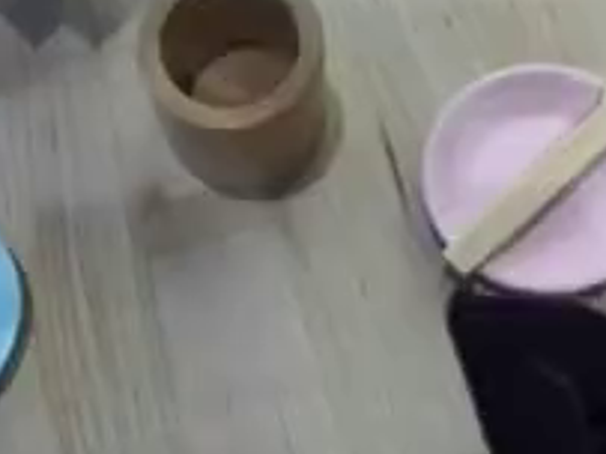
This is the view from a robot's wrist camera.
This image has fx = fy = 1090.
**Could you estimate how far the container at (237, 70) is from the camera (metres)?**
That's 0.380 metres.

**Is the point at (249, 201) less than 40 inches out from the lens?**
yes

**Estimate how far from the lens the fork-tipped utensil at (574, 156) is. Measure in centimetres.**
The fork-tipped utensil at (574, 156) sits about 36.6 centimetres away.

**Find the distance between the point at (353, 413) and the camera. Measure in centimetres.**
Roughly 36.0 centimetres.

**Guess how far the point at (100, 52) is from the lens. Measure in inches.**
15.8 inches from the camera.

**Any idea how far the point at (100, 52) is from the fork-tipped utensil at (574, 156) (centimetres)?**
It comes to 17.2 centimetres.

